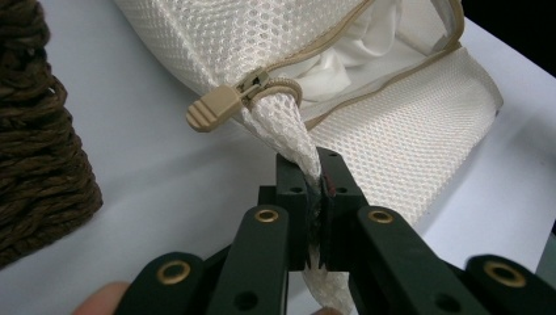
hey which is further back, pixel 26,104 or pixel 329,22
pixel 329,22

What distance is pixel 404,238 from the camera at (cm)?
6.1

Which one is more in the foreground, pixel 129,247 or pixel 151,95?
pixel 129,247

